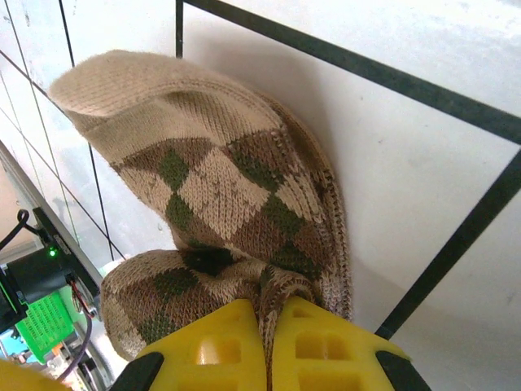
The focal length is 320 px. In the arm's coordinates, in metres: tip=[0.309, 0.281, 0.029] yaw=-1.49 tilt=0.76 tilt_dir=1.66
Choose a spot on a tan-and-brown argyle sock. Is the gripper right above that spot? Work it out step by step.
Tan-and-brown argyle sock: pixel (220, 187)
Where the gripper would land: (310, 280)
Error right in the image ≈ -0.023 m
Error up in the image ≈ 0.032 m
Image right, in the arm's axes = (cos(yaw), sin(yaw)) = (cos(-1.49), sin(-1.49)) = (0.081, -0.997)
Image up, in the arm's axes = (-sin(yaw), cos(yaw)) = (0.997, 0.081)
Move = error right · image right + error up · image up = -0.023 · (0.081, -0.997) + 0.032 · (0.997, 0.081) = (0.030, 0.026) m
New position = tip + move = (0.309, 0.281) + (0.030, 0.026) = (0.339, 0.307) m
Length of the move = √(0.030² + 0.026²) = 0.040 m
Lined up (within 0.02 m)? 0.040 ≥ 0.02, so no
